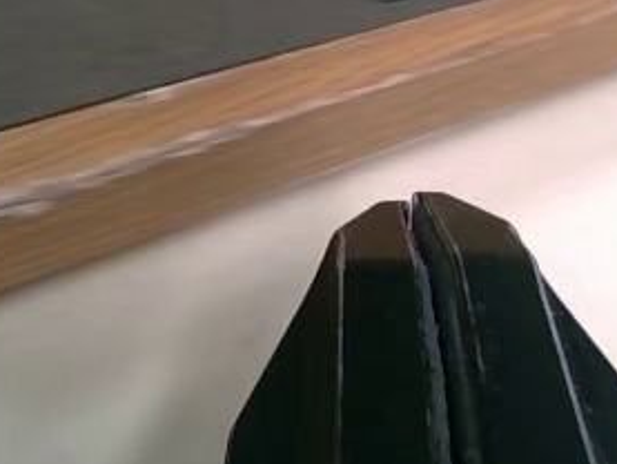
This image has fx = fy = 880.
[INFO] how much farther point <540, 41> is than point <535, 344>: 6.9 centimeters
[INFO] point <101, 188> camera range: 10.5 centimeters
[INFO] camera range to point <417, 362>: 6.7 centimeters
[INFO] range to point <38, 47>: 11.1 centimeters
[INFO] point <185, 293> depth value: 12.5 centimeters
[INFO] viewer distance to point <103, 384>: 11.8 centimeters
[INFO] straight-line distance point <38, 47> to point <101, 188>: 2.1 centimeters
